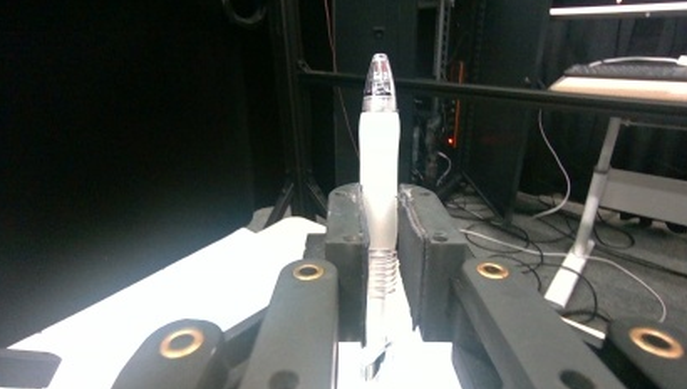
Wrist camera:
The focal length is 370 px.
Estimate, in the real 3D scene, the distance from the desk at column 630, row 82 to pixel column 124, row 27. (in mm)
It's about 1360 mm.
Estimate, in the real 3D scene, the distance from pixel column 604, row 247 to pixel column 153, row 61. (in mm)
It's about 1745 mm.
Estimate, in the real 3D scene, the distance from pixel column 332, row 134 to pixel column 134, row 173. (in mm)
It's about 701 mm.
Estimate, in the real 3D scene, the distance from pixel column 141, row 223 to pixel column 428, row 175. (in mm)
It's about 1190 mm.
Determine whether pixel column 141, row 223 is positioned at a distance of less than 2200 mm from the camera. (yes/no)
yes
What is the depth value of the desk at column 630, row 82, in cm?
Roughly 99.9 cm.
